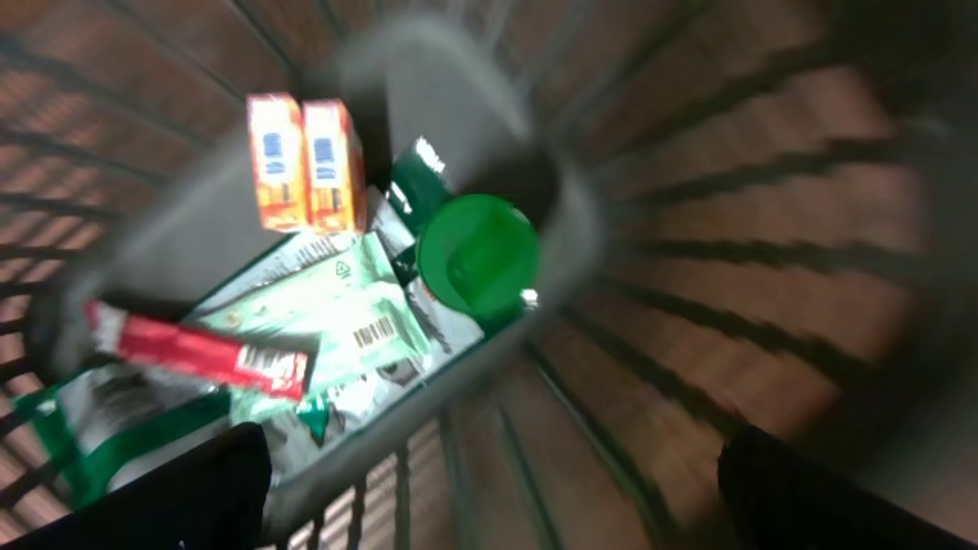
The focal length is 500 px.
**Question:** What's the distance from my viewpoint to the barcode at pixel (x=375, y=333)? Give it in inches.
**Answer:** Close to 13.1 inches.

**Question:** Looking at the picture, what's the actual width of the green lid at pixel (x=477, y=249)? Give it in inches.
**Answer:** 2.7 inches or so.

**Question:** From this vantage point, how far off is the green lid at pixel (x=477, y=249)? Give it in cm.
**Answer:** It's roughly 28.8 centimeters from the lens.

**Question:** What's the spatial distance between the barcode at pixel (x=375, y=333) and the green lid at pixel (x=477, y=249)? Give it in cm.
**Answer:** Roughly 10.0 centimeters.

